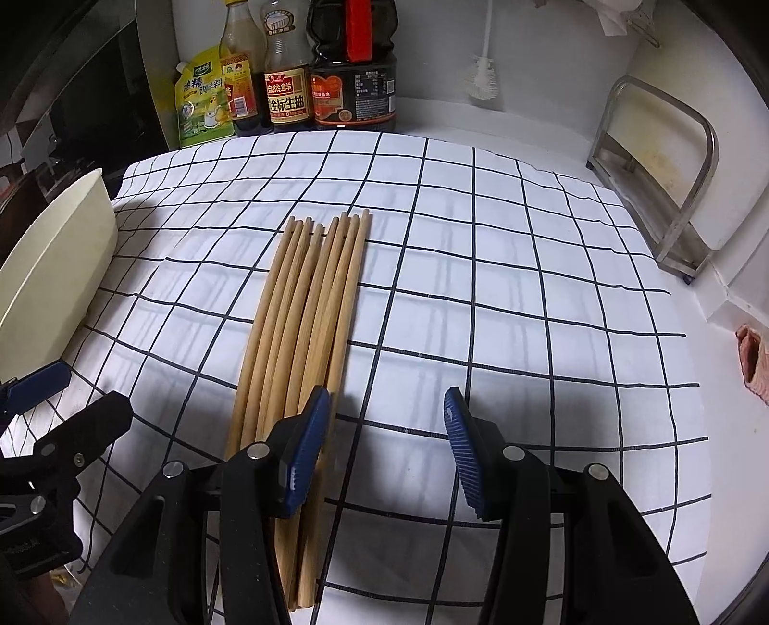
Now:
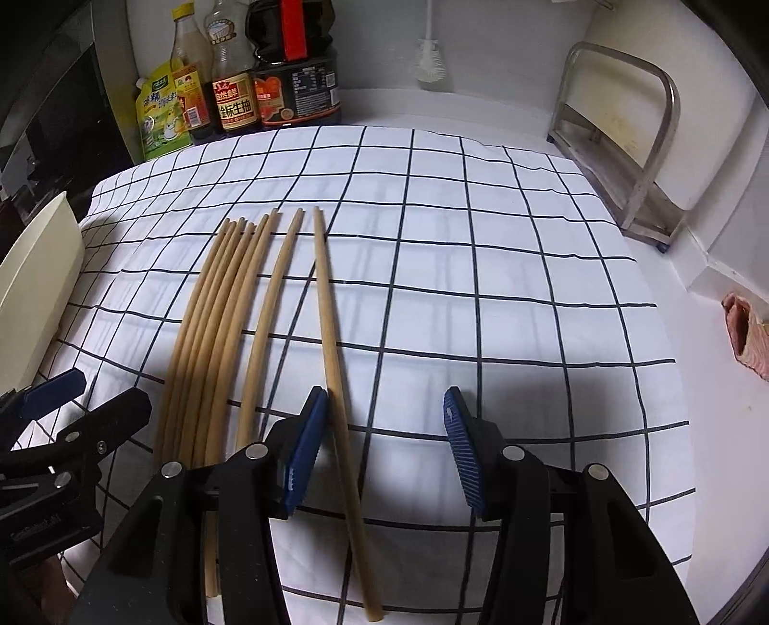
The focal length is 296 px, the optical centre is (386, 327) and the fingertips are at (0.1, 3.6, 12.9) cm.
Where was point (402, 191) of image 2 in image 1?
[469, 209]
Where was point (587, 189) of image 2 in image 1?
[629, 222]
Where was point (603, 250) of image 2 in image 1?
[644, 283]
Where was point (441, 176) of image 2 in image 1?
[503, 198]
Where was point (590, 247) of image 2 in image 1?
[633, 279]
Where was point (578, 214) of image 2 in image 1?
[623, 247]
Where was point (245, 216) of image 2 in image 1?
[312, 216]
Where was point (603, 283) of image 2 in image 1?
[643, 313]
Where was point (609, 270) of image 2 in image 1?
[649, 302]
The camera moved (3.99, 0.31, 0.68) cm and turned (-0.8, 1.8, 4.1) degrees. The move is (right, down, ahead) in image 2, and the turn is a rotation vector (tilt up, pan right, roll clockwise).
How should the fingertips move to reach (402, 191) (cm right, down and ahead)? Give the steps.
In image 1: (469, 209)
Lens distortion: too large to triangulate
Depth ≈ 20.9 cm
Right of the camera ≈ 1.2 cm
Down from the camera ≈ -10.4 cm
From the fingertips = (right, down, depth) - fingertips = (1.2, -10.4, 20.9) - (0.1, 3.6, 12.9) = (1.1, -14.0, 8.0) cm
Is that point where the fingertips would close? no
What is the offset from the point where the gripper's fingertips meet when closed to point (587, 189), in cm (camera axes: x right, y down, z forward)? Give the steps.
In image 1: (629, 222)
Lens distortion: too large to triangulate
Depth ≈ 20.0 cm
Right of the camera ≈ 18.1 cm
Down from the camera ≈ -12.5 cm
From the fingertips = (right, down, depth) - fingertips = (18.1, -12.5, 20.0) - (0.1, 3.6, 12.9) = (18.0, -16.1, 7.1) cm
Is that point where the fingertips would close? no
